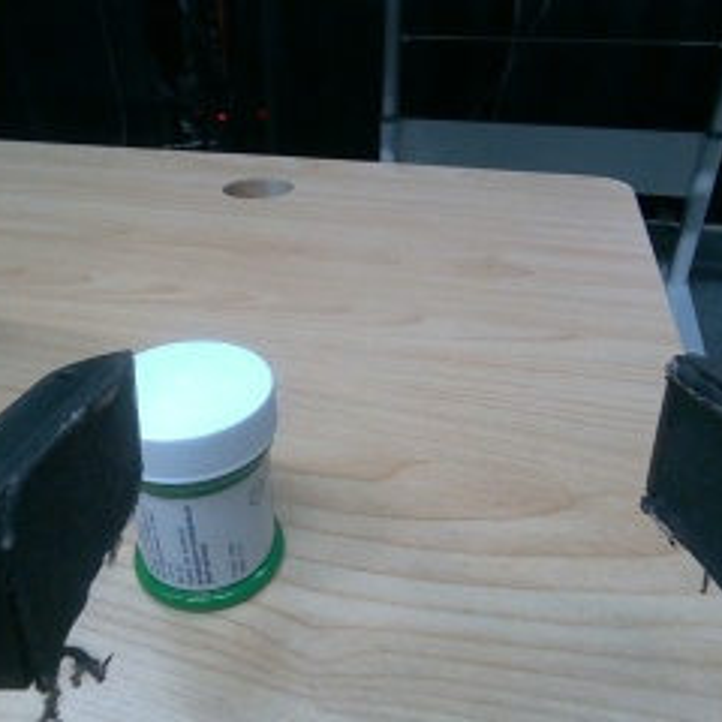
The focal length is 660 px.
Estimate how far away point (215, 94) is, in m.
1.806
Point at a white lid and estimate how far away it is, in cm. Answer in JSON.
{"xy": [206, 383], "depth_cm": 14.8}
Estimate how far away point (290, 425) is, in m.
0.223
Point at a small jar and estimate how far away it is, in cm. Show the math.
Pixel: (209, 543)
Endpoints: (210, 344), (210, 609)
Apparent span = 609 - 344 = 265 px
Actual span ≈ 6.4 cm
Distance = focal length * actual span / apparent span = 660 * 6.4 / 265 = 15.9 cm
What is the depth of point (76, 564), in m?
0.076
